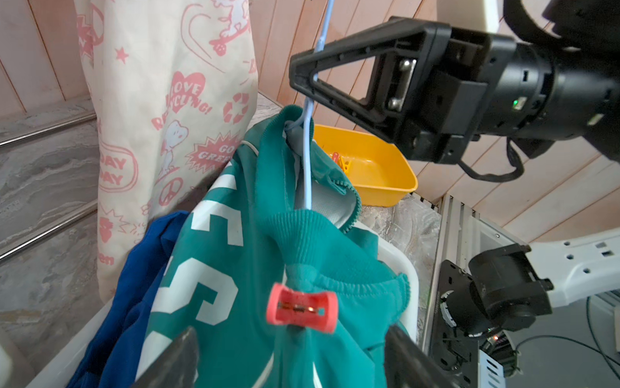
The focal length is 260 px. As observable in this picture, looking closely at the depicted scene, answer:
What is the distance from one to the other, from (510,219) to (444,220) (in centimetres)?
17.4

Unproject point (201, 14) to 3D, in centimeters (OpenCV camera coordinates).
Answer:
(-6.1, -9.3, 13.9)

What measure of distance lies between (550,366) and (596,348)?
0.148m

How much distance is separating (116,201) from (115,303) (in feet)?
0.249

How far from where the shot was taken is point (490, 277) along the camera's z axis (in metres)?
0.366

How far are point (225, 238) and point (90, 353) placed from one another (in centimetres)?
12.1

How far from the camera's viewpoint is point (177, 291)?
6.77 inches

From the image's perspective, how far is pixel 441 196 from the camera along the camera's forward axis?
2.265 feet

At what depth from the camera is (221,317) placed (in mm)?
174

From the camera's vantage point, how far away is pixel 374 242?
0.720 feet

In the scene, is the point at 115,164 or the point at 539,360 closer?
the point at 115,164

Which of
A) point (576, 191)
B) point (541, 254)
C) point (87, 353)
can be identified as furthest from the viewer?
point (576, 191)

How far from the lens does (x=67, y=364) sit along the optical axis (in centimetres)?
17.3

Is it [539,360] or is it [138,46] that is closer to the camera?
[138,46]

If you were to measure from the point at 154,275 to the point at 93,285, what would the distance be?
0.154 metres

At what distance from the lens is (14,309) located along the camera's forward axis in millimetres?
251

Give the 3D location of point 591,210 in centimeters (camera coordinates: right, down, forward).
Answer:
(56.6, 3.1, 57.5)

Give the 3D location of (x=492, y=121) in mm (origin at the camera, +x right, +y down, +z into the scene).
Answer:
(110, -41, 168)

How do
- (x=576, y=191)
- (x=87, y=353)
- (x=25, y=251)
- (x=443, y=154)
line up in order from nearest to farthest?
(x=443, y=154)
(x=87, y=353)
(x=25, y=251)
(x=576, y=191)

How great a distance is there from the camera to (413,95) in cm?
16.0

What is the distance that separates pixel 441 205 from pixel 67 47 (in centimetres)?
82.9

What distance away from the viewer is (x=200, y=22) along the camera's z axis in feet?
0.467

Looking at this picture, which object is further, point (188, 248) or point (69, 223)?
point (69, 223)
